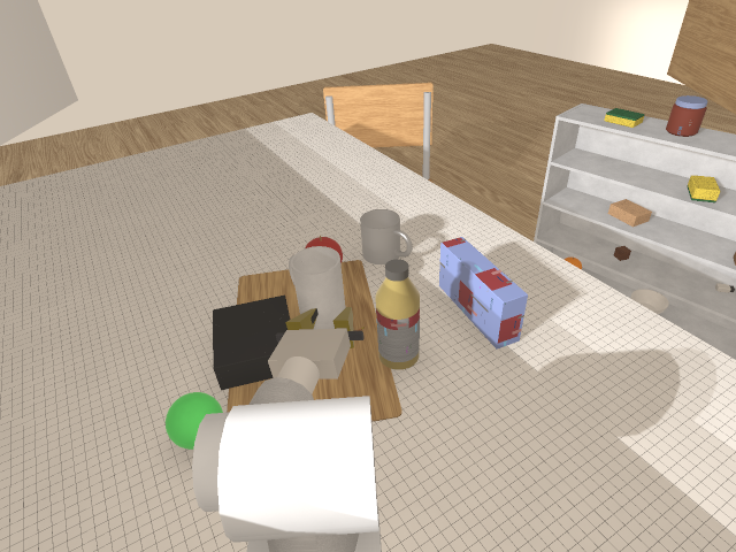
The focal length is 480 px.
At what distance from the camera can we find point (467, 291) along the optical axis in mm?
733

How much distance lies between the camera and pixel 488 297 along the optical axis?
0.679 metres

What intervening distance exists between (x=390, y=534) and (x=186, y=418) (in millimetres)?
261

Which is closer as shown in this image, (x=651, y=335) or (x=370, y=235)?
(x=651, y=335)

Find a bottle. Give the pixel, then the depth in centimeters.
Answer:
(398, 317), 61.7 centimeters

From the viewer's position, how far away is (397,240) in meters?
0.873

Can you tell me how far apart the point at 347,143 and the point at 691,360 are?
1.006 m

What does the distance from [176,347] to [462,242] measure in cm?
47.8

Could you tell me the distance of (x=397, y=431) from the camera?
59.7 centimetres

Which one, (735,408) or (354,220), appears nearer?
(735,408)

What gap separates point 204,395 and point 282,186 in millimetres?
689

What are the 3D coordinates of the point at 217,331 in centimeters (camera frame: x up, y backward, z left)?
(-8.1, -69.3, 21.7)

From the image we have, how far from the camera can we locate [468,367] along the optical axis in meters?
0.675

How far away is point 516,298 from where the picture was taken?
2.138 feet

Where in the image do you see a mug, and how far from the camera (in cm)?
(319,284), 69.0 cm

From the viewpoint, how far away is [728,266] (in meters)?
1.411

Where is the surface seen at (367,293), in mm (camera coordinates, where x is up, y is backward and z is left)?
(-30, -816, 1)

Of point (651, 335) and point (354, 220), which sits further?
point (354, 220)

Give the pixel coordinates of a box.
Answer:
[482, 292]

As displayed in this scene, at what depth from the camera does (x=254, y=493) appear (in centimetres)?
26.7
